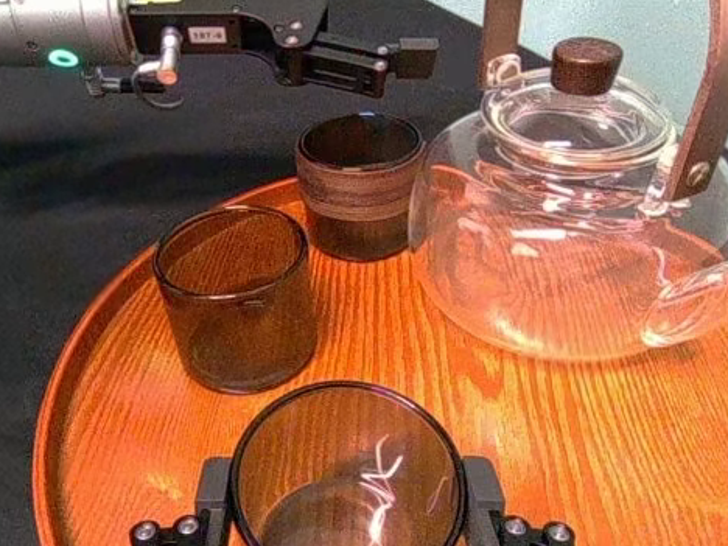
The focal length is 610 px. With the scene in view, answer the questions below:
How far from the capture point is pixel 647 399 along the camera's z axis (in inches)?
10.38

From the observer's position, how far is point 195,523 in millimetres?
150

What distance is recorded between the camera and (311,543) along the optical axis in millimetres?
186

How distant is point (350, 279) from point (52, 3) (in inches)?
7.96

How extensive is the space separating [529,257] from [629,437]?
0.083 meters

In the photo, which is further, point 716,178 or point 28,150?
point 28,150

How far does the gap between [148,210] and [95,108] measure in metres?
0.205

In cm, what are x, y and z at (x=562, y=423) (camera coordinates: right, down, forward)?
(8.2, 6.3, 25.6)

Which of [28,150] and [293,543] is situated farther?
[28,150]

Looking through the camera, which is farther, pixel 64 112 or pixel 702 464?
pixel 64 112

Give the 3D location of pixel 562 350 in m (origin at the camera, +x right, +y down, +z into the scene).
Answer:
(0.085, 0.034, 0.267)

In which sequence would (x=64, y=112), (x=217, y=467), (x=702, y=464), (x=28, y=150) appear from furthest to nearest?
(x=64, y=112)
(x=28, y=150)
(x=702, y=464)
(x=217, y=467)

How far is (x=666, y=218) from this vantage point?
23.9 centimetres

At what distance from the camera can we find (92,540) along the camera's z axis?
0.706ft

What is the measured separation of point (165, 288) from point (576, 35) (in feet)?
1.521

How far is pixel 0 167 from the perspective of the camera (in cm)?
46.6

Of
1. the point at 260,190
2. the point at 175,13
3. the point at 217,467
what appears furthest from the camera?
the point at 260,190

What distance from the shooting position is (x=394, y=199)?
32.3cm

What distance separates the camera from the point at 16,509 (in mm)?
232

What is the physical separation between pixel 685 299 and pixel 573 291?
1.59 inches

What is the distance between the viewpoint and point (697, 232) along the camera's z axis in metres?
0.240

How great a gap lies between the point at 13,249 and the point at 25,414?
0.148 m

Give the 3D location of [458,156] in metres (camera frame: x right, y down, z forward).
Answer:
(0.042, -0.053, 0.283)
